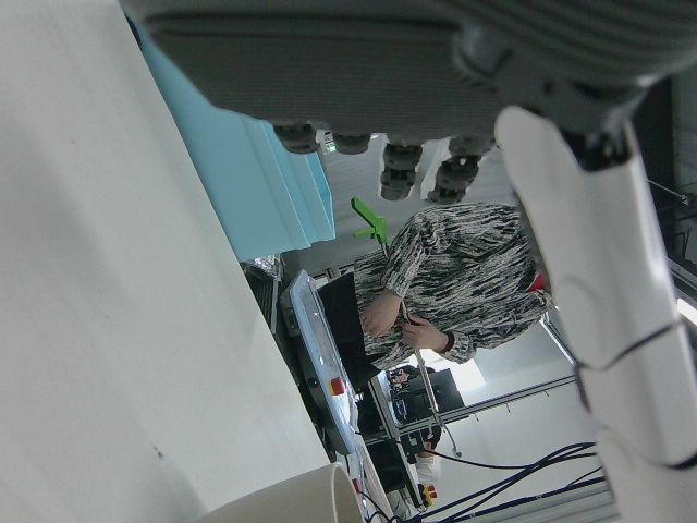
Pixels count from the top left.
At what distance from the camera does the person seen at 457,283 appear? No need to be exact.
That's 158 cm.

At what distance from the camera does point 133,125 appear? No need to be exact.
That's 43 cm.

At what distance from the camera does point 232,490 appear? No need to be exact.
That's 40 cm.

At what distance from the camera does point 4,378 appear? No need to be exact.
That's 22 cm.

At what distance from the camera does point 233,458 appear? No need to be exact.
That's 42 cm.

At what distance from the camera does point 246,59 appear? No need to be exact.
That's 8 cm.

